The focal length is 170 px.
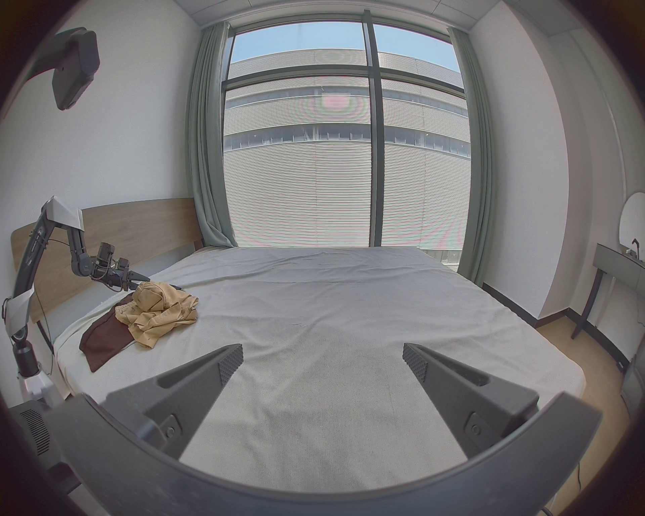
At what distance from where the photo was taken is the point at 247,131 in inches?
49.72

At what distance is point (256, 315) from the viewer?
562 mm

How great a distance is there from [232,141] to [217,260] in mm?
1070

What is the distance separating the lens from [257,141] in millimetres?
1295

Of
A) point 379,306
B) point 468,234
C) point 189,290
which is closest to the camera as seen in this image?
point 379,306

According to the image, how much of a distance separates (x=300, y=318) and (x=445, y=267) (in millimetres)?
959

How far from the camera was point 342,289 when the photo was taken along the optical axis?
29.25 inches

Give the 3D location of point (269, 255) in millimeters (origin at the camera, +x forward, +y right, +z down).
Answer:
(1237, -386, -21)

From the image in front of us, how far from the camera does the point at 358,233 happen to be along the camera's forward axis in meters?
1.574

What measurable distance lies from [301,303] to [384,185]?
118.9cm

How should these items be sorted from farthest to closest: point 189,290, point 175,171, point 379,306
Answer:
point 175,171 → point 189,290 → point 379,306

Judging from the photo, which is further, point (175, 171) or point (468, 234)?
point (468, 234)

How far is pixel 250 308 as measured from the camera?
605 mm

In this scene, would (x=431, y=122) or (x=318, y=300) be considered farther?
(x=431, y=122)

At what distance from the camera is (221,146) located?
1.208 metres

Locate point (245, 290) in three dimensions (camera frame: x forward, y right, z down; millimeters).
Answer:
(727, -344, 143)

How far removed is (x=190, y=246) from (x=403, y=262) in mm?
1756

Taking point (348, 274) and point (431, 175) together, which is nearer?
point (348, 274)

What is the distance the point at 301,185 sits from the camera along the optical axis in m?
1.428

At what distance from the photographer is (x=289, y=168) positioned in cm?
138.1

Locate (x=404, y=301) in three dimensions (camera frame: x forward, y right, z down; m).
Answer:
(0.632, 0.320, 0.168)

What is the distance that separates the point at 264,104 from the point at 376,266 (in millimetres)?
1671

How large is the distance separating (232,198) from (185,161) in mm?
610
